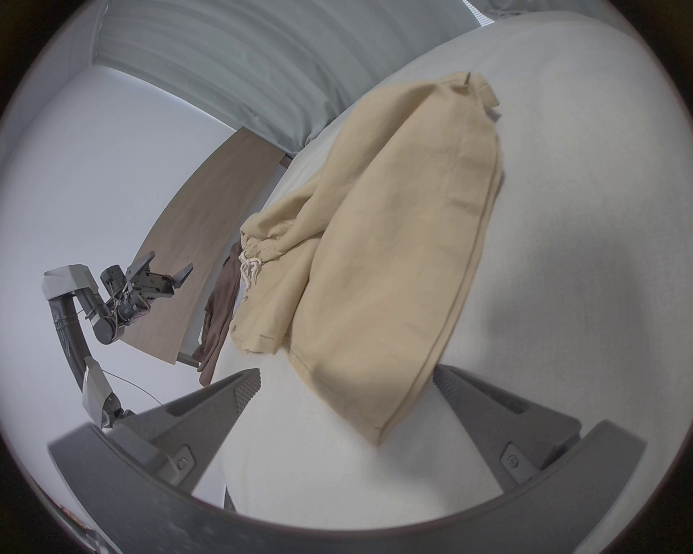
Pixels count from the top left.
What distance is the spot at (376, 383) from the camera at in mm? The distance from the camera to the spot at (376, 383) is 86 mm.
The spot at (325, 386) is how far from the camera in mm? The distance between the camera and the spot at (325, 386) comes out to 108 mm.
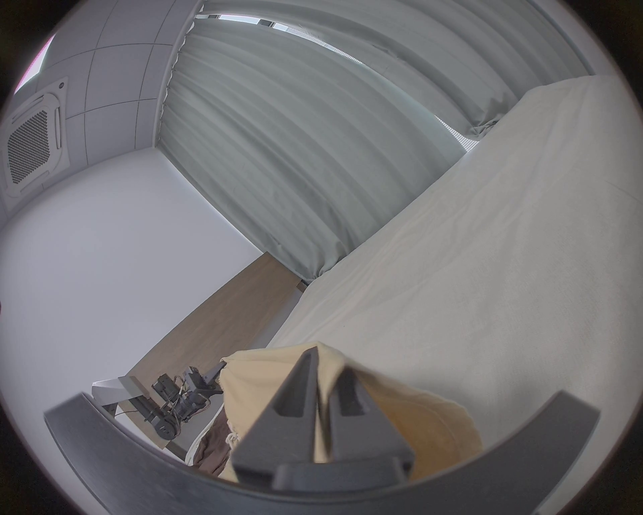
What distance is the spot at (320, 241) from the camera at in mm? The distance from the camera to the spot at (320, 241) is 1238 mm.
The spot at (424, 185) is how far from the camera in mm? The distance between the camera and the spot at (424, 185) comes out to 798 mm.
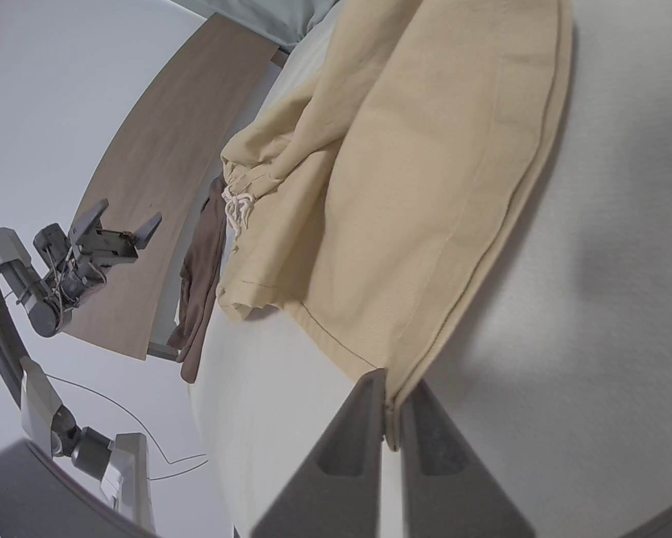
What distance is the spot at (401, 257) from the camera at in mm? The distance from the camera to the spot at (401, 257) is 137 mm.
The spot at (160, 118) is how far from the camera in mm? The distance between the camera and the spot at (160, 118) comes out to 863 mm.
